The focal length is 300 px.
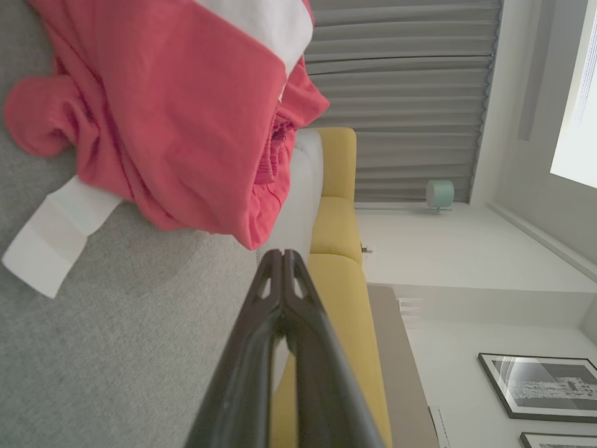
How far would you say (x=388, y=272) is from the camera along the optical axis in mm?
2136

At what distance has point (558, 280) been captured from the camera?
2.009 metres

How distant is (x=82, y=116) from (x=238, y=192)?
0.064m

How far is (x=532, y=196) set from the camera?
2.699 metres

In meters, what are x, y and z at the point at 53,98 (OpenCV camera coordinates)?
(-0.086, -0.045, 0.101)

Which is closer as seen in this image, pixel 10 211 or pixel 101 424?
pixel 10 211

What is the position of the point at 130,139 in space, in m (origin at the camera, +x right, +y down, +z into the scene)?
(-0.063, -0.032, 0.111)

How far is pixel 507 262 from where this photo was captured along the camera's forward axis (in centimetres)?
221.6

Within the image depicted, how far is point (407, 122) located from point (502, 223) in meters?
1.260

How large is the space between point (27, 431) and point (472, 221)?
3217mm

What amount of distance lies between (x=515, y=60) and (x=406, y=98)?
2.772 ft

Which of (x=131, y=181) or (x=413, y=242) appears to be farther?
(x=413, y=242)

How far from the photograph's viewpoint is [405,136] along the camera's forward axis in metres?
2.858

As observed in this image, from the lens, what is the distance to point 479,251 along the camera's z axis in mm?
2368

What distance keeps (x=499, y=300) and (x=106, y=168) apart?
2398 millimetres

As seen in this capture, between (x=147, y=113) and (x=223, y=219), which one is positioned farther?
(x=223, y=219)

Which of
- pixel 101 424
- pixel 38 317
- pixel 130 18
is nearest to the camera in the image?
pixel 130 18

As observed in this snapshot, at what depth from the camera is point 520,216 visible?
2842 mm

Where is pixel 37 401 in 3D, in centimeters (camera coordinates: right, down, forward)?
(-11.5, 7.8, 11.9)

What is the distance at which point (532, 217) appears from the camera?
2708mm

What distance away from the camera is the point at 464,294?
1.999 m

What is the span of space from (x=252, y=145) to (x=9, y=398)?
0.466ft

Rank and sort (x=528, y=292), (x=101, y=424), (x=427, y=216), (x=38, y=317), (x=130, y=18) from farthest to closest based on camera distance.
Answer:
(x=427, y=216) → (x=528, y=292) → (x=101, y=424) → (x=38, y=317) → (x=130, y=18)
